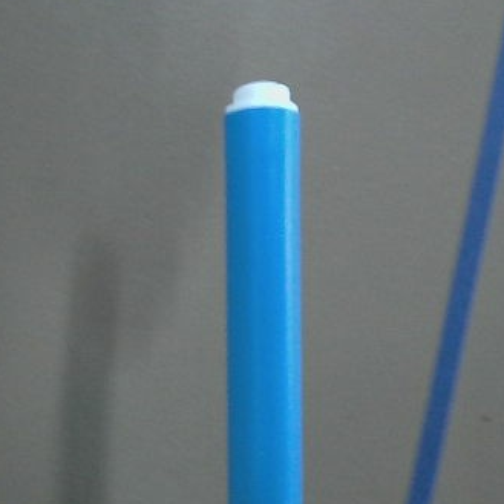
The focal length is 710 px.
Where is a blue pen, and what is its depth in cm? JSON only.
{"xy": [261, 114], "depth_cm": 14.6}
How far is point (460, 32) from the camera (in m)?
0.29
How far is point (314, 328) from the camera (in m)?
0.28
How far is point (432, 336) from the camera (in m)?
0.30
